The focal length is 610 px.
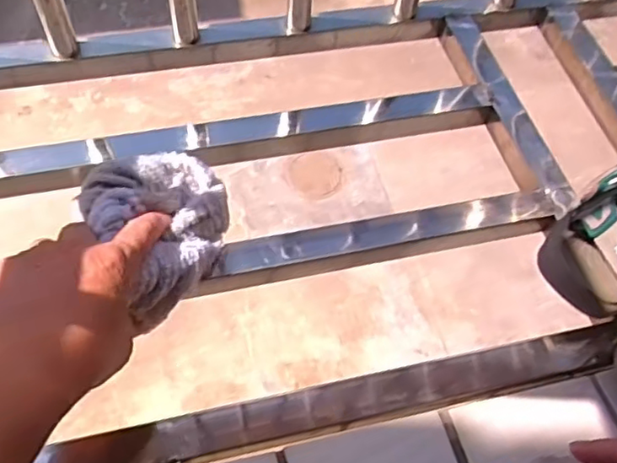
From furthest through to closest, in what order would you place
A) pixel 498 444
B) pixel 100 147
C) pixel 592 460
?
pixel 100 147 > pixel 498 444 > pixel 592 460

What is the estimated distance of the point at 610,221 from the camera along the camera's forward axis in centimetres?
36.7

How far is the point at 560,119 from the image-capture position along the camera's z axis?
0.58m

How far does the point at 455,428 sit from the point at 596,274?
13.4 centimetres

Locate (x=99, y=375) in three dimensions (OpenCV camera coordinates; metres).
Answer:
(-0.103, 0.071, 0.302)

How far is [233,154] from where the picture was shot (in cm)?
78.5

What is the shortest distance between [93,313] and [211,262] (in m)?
0.11

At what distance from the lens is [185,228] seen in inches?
15.35

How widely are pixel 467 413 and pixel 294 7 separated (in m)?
0.35

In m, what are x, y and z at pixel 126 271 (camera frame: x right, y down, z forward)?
(-0.098, 0.021, 0.325)

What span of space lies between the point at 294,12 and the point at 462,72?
0.16 meters

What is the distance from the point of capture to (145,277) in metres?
0.35

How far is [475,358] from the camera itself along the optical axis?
1.257 ft

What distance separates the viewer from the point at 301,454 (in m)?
0.35

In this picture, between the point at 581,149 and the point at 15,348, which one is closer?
the point at 15,348

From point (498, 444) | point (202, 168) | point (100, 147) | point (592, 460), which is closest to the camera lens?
point (592, 460)

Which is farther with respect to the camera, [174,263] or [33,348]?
[174,263]

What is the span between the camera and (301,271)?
406mm

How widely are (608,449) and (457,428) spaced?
0.08m

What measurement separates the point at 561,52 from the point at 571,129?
0.07 metres

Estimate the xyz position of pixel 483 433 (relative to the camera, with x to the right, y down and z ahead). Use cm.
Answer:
(10.2, 11.7, 36.1)

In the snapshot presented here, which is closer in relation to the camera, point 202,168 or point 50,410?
point 50,410

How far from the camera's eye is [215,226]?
16.02 inches
